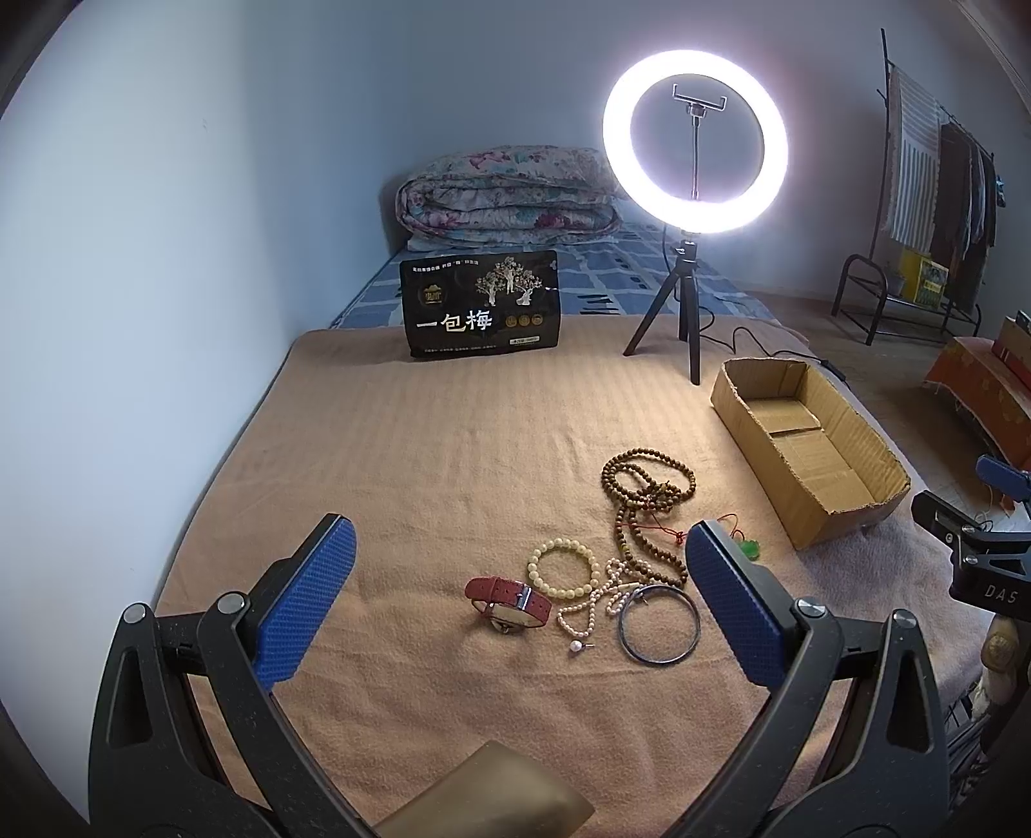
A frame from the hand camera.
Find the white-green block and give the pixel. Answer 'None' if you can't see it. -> None
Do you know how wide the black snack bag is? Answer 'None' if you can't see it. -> 15.1cm
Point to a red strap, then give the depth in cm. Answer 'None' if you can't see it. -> (x=509, y=603), 24.6cm
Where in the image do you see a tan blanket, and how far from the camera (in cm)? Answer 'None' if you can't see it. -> (x=417, y=451), 43.9cm
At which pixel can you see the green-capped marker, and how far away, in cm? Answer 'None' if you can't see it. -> None
